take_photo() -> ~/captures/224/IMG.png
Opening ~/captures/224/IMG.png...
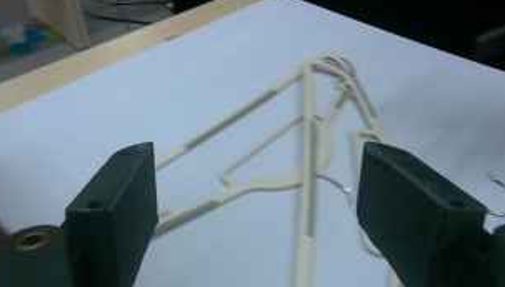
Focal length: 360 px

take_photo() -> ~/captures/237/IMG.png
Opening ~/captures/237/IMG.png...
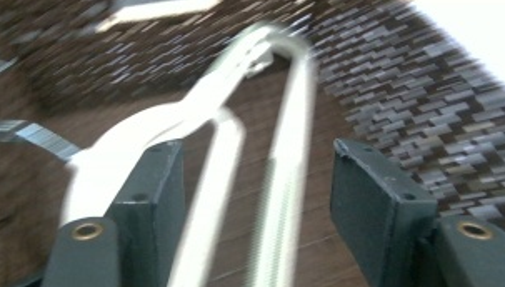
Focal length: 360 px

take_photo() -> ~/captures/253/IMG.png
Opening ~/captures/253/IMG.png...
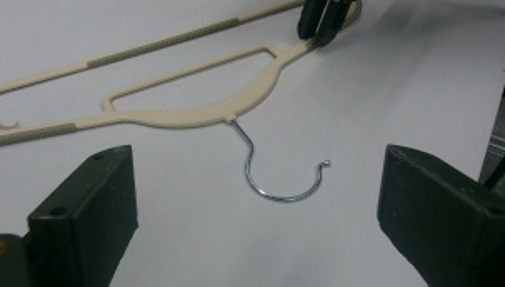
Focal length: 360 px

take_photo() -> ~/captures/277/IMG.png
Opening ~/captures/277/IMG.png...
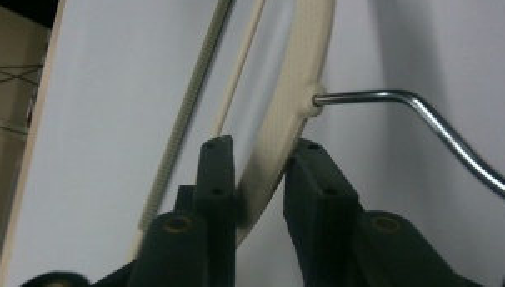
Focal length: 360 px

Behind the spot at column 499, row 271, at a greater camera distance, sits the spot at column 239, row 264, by 56 millimeters.
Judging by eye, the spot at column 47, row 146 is 343 millimeters from the camera.
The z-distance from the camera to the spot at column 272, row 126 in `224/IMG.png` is 422 millimeters.
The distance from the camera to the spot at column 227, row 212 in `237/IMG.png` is 261 millimeters.
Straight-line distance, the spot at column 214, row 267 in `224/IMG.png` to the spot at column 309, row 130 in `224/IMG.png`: 194 millimeters.
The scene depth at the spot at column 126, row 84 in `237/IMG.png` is 309 millimeters.
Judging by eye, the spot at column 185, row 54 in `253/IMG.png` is 327 millimeters from the camera.
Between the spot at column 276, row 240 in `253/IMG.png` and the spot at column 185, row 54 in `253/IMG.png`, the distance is 199 millimeters.
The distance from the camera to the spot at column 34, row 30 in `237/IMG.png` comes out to 245 millimeters.
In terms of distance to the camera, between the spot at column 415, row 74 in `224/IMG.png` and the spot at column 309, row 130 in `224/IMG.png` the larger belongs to the spot at column 415, row 74 in `224/IMG.png`.
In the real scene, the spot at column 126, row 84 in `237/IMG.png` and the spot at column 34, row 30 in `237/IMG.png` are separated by 83 millimeters, point to point.
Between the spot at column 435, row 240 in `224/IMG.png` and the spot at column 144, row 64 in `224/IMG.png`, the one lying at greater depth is the spot at column 144, row 64 in `224/IMG.png`.
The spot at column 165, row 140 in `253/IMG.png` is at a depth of 250 millimeters.
